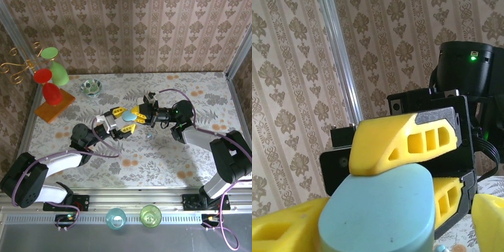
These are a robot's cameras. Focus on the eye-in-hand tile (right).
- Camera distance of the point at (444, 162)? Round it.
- It's roughly 15 centimeters from the lens.
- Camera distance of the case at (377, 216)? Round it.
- It's roughly 7 centimeters from the lens.
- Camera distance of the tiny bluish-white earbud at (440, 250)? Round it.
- It's roughly 39 centimeters from the lens.
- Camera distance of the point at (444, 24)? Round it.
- It's roughly 64 centimeters from the lens.
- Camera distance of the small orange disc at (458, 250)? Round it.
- It's roughly 39 centimeters from the lens.
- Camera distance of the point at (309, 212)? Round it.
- It's roughly 8 centimeters from the lens.
